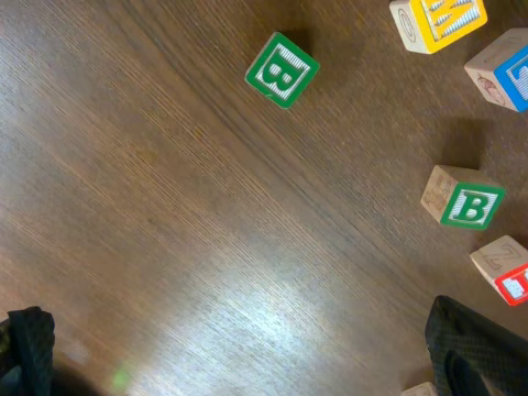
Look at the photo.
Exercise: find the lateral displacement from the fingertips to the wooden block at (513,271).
To be in line with the wooden block at (513,271), the fingertips should slide 190 mm to the right.
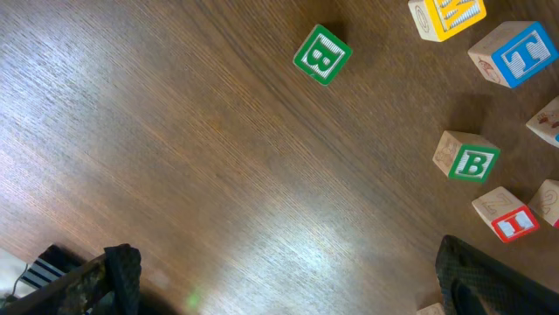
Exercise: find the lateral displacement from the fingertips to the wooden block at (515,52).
To be in line with the wooden block at (515,52), the fingertips should slide 152 mm to the right.
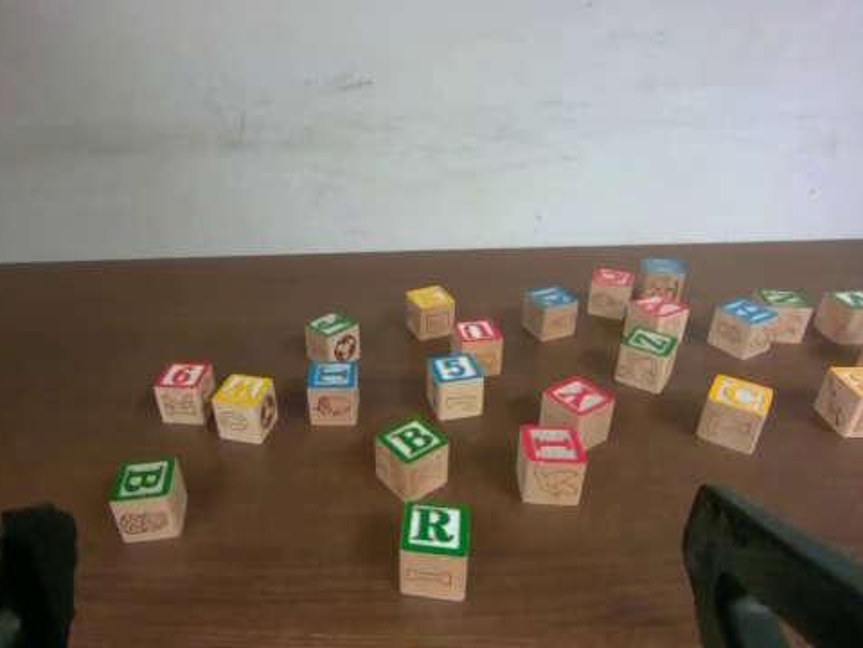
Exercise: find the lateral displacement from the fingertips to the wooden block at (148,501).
To be in line with the wooden block at (148,501), the fingertips should slide 107 mm to the left.
